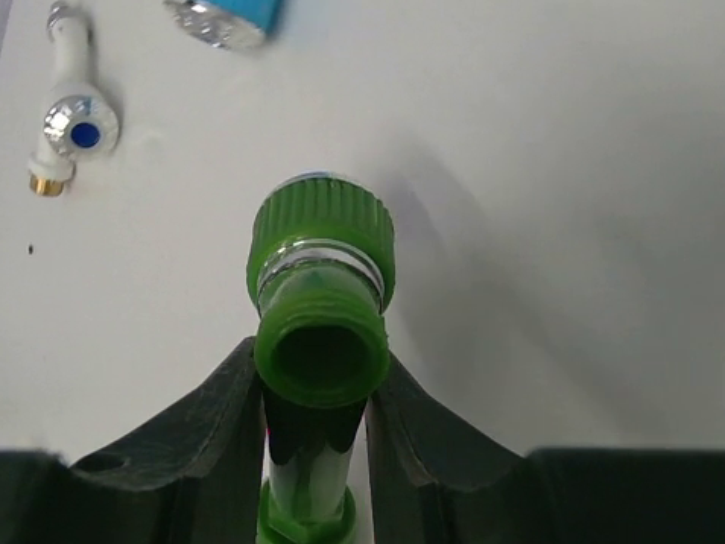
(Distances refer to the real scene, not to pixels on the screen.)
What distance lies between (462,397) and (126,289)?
0.22 metres

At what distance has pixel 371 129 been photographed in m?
0.19

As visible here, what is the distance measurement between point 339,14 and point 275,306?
5.08 inches

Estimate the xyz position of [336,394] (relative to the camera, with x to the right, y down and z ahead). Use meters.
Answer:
(-0.005, 0.024, 0.116)

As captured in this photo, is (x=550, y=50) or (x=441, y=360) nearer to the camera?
(x=550, y=50)

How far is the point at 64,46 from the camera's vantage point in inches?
13.08

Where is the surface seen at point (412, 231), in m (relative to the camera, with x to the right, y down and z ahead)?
(0.015, -0.012, 0.181)

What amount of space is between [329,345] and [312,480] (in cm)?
4.5

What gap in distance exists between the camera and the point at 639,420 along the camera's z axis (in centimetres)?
13.6

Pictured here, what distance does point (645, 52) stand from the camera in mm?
135

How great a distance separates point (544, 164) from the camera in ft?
0.50

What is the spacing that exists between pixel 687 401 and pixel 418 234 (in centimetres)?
8.2

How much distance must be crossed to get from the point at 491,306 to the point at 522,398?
0.084 feet

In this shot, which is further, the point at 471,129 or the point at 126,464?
the point at 471,129

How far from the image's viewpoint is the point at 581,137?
145 mm

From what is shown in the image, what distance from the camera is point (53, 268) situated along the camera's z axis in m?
0.41

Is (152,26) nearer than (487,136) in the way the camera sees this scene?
No

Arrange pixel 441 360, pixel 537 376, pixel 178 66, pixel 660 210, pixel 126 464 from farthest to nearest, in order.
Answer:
1. pixel 178 66
2. pixel 441 360
3. pixel 537 376
4. pixel 660 210
5. pixel 126 464

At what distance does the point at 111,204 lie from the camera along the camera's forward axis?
1.092ft

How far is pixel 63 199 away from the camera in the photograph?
38.8 centimetres

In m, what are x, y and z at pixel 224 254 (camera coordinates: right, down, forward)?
(-0.059, -0.007, 0.252)

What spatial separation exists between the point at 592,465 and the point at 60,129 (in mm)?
330

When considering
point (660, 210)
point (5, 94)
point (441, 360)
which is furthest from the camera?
point (5, 94)
